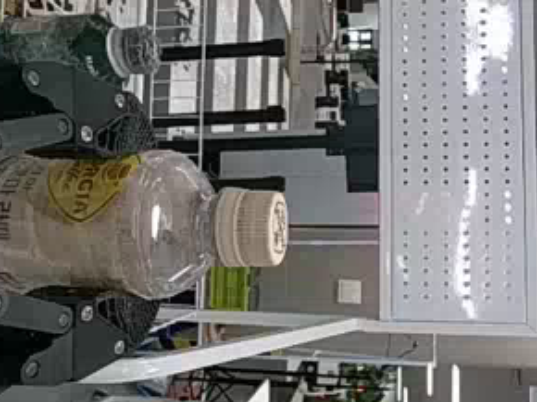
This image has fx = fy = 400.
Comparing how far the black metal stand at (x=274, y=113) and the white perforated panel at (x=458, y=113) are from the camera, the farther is the black metal stand.
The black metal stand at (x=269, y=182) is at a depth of 1784 millimeters.
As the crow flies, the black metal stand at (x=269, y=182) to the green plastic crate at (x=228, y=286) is 537 millimeters.
